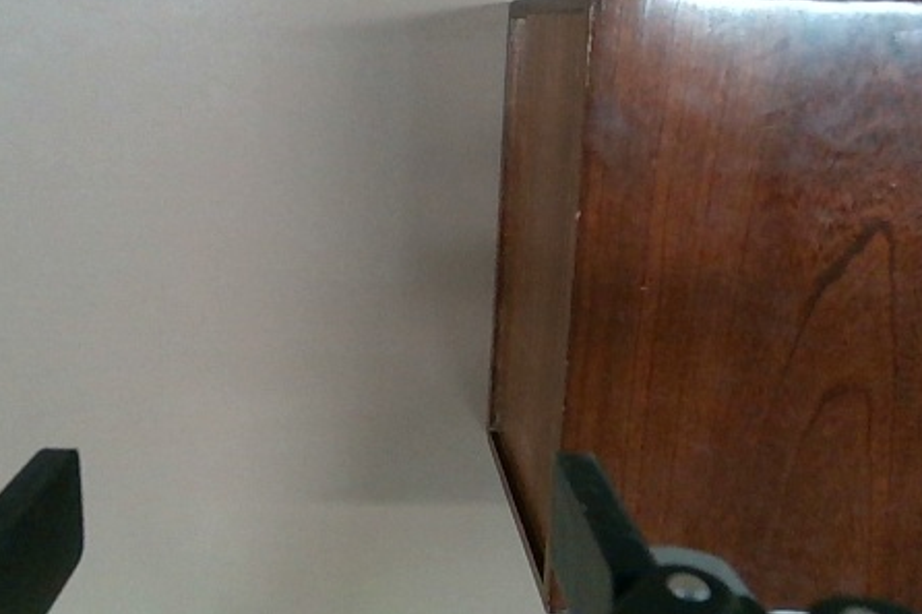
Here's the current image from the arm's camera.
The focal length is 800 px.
1. how much further forward from the jaw tips to the wooden box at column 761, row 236
25.0 cm along the approach axis.
2. Relative to my fingertips, how far to the side is the wooden box?
Around 21.4 cm right.
3. I want to point straight at the wooden box. In my camera view, up or down?
That's a move up.
